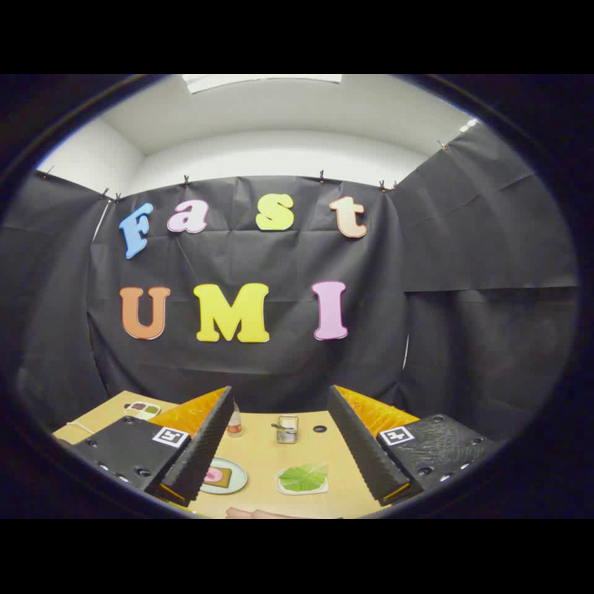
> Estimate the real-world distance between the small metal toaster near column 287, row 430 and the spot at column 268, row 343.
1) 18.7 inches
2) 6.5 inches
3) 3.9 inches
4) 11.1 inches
1) 18.7 inches
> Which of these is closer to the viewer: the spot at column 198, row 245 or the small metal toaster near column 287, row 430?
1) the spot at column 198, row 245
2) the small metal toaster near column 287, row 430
2) the small metal toaster near column 287, row 430
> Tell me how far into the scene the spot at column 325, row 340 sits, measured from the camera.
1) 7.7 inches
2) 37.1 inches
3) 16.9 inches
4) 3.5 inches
2) 37.1 inches
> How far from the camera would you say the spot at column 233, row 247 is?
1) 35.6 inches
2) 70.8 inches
1) 35.6 inches
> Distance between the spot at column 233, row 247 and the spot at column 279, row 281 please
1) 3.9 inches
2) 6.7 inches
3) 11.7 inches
3) 11.7 inches
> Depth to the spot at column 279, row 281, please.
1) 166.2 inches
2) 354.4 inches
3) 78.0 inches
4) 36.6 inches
4) 36.6 inches
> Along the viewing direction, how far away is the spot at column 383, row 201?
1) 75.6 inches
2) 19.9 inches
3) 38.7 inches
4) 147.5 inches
3) 38.7 inches
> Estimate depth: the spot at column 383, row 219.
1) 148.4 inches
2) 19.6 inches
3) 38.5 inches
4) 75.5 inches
3) 38.5 inches
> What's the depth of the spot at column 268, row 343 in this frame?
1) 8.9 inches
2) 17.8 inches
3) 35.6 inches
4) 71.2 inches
3) 35.6 inches
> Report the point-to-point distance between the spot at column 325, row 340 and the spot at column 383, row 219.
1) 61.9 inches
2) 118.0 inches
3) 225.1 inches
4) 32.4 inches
4) 32.4 inches
